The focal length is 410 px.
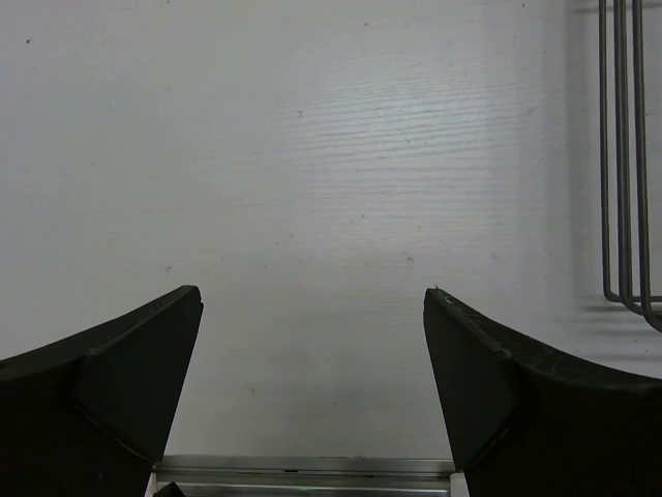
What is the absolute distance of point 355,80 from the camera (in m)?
0.273

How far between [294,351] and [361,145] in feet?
0.481

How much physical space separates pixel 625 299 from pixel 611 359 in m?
0.039

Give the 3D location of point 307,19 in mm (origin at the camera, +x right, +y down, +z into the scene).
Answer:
(-11, -160, 277)

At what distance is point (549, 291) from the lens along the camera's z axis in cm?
25.8

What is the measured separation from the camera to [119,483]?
9.5cm

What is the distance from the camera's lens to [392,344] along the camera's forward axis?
27.0cm

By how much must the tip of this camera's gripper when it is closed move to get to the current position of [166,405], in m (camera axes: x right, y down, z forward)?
(-0.042, 0.029, -0.028)

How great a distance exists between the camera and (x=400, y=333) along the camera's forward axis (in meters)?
0.269

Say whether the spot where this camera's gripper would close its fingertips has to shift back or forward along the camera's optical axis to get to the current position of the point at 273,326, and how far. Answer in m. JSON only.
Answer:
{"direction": "forward", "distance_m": 0.130}

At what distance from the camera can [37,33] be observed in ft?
0.996

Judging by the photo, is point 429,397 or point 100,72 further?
point 100,72

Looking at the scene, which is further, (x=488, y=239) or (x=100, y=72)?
(x=100, y=72)

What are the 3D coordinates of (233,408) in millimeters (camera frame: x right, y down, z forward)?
(-63, 109, 283)

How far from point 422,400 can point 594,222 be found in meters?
0.158

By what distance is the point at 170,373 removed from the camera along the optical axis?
0.124 meters

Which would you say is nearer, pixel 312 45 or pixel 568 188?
pixel 568 188

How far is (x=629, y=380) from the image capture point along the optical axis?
2.53 inches

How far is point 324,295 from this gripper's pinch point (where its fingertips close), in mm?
127

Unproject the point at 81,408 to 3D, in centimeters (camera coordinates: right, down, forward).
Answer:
(-4.8, 3.1, 8.0)

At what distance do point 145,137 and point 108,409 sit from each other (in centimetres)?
24.7

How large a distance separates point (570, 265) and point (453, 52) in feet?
0.516

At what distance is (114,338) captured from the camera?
9.5 cm

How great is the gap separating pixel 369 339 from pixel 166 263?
153mm

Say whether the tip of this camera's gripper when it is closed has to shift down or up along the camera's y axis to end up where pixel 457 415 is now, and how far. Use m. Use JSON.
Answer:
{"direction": "down", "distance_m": 0.028}
